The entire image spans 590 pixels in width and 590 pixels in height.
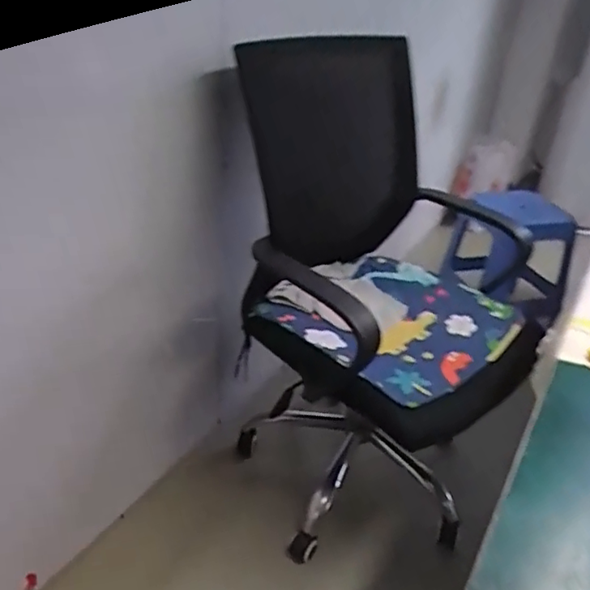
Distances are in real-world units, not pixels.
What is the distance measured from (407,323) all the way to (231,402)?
0.491m

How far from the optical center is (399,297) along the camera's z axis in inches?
52.73

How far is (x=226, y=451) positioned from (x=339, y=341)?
548 mm

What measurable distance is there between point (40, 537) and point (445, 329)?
2.916 feet

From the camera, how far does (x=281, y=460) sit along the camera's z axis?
143.3 cm

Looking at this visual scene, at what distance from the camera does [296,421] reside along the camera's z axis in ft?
4.802

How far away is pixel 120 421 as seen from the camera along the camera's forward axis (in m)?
0.975

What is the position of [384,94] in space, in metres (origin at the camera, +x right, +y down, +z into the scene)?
(0.164, -0.368, 1.067)

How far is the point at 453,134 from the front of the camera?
2.331m

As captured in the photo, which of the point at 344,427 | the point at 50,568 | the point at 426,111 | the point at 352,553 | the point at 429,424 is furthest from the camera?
the point at 426,111

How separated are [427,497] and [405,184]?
2.346 feet

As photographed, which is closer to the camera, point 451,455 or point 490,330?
point 490,330

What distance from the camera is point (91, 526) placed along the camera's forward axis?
1154mm

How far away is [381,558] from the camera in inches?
50.27

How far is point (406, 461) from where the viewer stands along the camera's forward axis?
4.631 feet

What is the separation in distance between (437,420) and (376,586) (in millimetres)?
470

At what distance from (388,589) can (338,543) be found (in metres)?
0.140

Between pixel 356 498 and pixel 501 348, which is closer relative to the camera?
pixel 501 348

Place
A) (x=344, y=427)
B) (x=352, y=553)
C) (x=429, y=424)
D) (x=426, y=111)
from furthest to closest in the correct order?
1. (x=426, y=111)
2. (x=344, y=427)
3. (x=352, y=553)
4. (x=429, y=424)

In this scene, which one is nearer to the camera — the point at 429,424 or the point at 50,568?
the point at 429,424

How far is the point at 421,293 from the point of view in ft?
4.463

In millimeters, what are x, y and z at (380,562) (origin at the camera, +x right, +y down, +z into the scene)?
(187, 587, 1274)

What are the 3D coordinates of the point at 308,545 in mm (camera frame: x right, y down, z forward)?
(28, 526, 1224)
